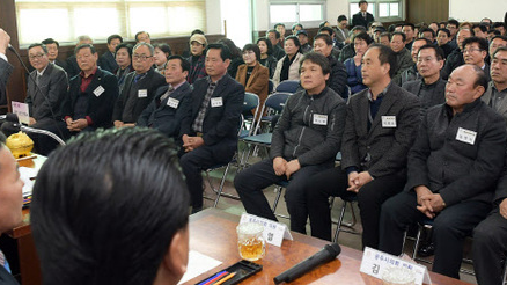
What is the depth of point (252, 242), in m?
1.899
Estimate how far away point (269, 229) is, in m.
2.068
